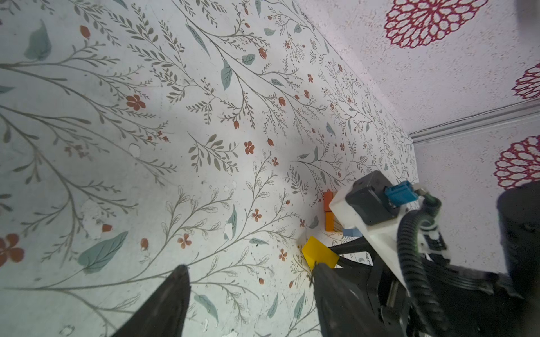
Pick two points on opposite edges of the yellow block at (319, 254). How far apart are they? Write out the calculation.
True size ≈ 3.4 cm
Opposite edges: (310, 268), (326, 246)
Size in the image = √((326 − 310)² + (268 − 246)²) = 27 px
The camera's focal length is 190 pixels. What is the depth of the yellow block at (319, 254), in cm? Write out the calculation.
Distance from the camera = focal length × true size ÷ size in the image = 190 × 3.4 ÷ 27 = 23.9 cm
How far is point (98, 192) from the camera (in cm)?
14.7
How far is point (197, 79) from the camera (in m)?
0.218
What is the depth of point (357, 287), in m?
0.173
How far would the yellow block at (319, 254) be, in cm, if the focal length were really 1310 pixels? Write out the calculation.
Distance from the camera = focal length × true size ÷ size in the image = 1310 × 3.4 ÷ 27 = 165.0 cm
